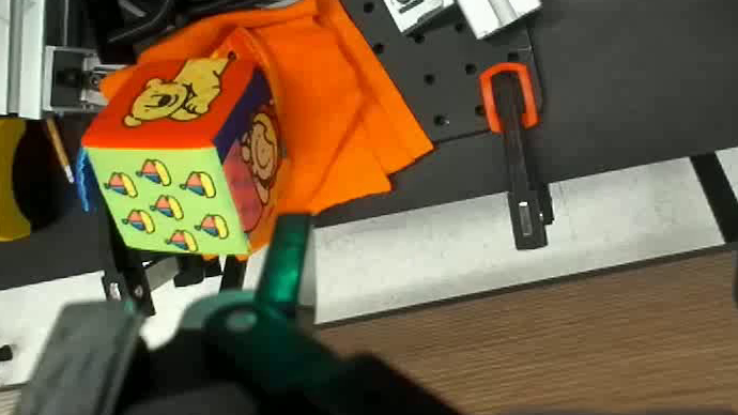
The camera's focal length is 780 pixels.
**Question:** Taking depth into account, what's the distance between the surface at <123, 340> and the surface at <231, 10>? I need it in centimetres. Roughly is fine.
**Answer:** Best guess: 38 centimetres.

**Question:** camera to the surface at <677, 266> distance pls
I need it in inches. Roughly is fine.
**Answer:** Roughly 19 inches from the viewpoint.

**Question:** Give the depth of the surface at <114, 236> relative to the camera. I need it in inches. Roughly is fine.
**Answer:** It's 19 inches away.

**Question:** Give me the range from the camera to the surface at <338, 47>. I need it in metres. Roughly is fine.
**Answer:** Maybe 0.46 metres.

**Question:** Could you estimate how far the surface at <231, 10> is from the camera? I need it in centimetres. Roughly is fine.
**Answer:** About 46 centimetres from the camera.

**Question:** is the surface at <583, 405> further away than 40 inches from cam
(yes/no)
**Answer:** No

